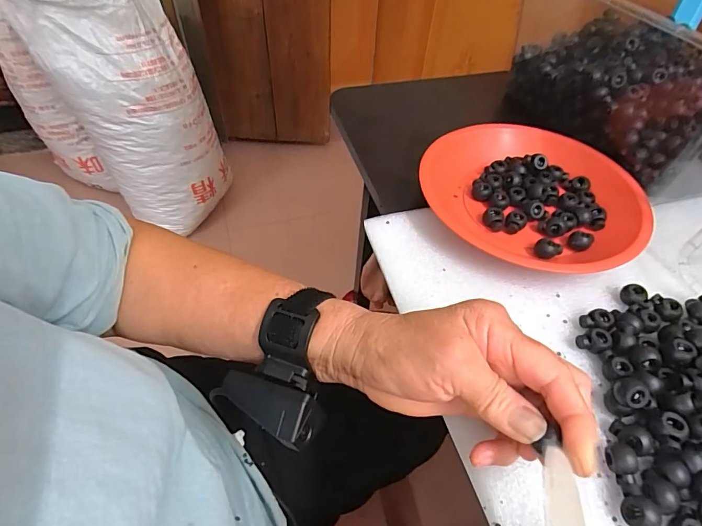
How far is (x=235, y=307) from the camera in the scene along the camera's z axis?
0.28m

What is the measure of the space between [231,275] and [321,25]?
1.26 meters

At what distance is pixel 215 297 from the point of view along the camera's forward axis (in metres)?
0.29

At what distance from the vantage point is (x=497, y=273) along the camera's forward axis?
0.34 meters

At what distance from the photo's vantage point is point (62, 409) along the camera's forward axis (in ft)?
0.61

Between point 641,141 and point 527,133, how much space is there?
0.10 m

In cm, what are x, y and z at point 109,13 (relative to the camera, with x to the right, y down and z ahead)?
(-50.5, -52.2, 86.7)

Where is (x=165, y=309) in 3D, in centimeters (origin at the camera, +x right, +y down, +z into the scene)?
(-13.4, 3.3, 29.8)

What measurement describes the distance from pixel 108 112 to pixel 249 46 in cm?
58.6

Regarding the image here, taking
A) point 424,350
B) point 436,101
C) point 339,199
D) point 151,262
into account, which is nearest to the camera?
point 424,350

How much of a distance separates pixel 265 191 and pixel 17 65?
73.9 cm

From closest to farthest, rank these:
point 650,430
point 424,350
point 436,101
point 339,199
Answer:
point 424,350 < point 650,430 < point 436,101 < point 339,199

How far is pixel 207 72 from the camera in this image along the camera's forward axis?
142.4 cm

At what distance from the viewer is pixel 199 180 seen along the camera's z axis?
3.911 feet

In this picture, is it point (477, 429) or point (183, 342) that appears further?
point (183, 342)

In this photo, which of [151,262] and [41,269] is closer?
[41,269]

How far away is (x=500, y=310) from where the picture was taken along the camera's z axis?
0.23 meters

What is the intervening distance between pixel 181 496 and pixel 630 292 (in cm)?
34.3

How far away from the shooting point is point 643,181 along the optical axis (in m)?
0.39

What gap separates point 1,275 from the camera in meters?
0.20

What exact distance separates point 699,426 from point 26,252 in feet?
1.26

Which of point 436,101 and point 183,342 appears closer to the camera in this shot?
point 183,342

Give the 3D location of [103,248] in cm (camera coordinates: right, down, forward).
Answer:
(-16.3, -0.9, 27.4)
